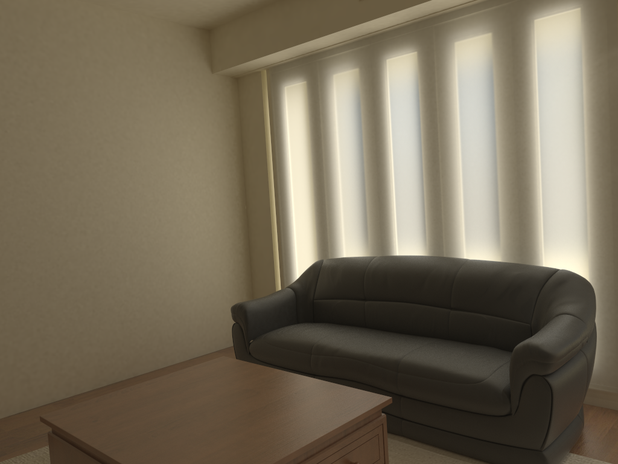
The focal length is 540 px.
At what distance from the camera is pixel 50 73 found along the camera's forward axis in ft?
13.0

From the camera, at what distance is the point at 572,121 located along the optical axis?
3210mm

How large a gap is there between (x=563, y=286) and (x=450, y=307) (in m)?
0.68

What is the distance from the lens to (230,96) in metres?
5.19

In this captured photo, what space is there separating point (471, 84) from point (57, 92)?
9.82 feet

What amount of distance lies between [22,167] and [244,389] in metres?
2.44

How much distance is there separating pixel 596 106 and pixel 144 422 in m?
2.95

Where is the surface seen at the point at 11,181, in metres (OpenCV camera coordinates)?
(-2.09, -0.35, 3.75)

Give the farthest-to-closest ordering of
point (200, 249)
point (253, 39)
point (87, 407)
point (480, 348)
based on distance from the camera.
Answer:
point (200, 249) → point (253, 39) → point (480, 348) → point (87, 407)

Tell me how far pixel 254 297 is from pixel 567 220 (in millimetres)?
3060

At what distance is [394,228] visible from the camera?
4.14 metres

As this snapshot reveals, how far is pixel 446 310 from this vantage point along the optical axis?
341cm

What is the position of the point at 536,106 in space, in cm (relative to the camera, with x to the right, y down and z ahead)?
(142, -78, 334)

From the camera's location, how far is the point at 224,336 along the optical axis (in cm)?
513

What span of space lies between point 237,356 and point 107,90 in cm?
234

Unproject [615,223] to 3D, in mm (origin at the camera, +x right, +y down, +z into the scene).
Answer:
(1778, -47, 3100)

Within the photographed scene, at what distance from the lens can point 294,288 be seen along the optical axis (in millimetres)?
4272

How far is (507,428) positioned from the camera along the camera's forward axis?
257 centimetres

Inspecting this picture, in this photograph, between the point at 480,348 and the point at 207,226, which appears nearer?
the point at 480,348

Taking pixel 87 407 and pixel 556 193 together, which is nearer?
pixel 87 407

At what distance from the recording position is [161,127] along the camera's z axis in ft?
15.2

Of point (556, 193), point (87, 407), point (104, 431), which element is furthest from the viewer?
point (556, 193)

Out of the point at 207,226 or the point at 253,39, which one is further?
the point at 207,226
